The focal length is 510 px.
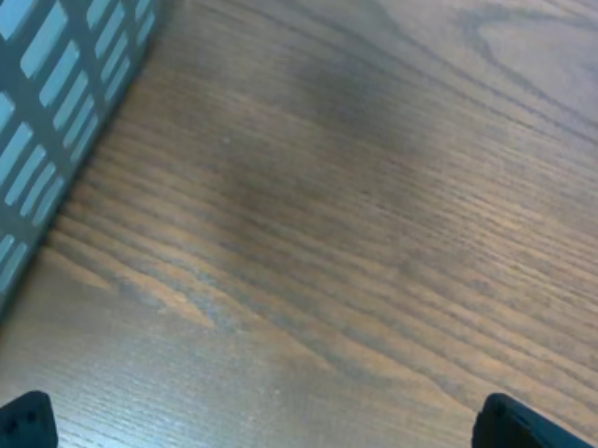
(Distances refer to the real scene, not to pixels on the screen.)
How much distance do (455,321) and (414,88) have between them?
15.2cm

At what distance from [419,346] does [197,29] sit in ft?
0.80

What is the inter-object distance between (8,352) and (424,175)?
0.873 feet

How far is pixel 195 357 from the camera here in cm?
28.1

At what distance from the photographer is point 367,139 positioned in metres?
0.33

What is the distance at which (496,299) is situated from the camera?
31.8cm

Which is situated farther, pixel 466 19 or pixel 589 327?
pixel 466 19

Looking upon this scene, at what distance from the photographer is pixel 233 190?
12.13 inches

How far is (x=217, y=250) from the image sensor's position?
11.72 inches

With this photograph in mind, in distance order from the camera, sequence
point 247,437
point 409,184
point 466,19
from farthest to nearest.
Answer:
point 466,19
point 409,184
point 247,437

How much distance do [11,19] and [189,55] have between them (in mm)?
192

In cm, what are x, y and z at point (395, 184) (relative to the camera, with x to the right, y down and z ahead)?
(6.0, -2.4, 32.6)

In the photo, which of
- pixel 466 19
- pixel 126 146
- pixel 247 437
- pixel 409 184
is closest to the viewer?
pixel 247 437

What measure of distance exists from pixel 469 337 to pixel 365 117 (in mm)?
150

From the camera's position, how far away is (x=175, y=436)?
269mm

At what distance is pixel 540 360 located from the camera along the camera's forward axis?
0.31 meters

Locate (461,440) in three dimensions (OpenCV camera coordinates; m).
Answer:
(0.092, 0.124, 0.294)

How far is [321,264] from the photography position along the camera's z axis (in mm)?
306

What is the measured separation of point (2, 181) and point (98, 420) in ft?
0.49

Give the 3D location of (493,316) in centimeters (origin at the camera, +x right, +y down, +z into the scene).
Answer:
(11.7, 5.6, 31.5)

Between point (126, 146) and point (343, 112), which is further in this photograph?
point (343, 112)

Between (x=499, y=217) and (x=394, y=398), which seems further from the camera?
(x=499, y=217)

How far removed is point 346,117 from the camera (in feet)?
1.09
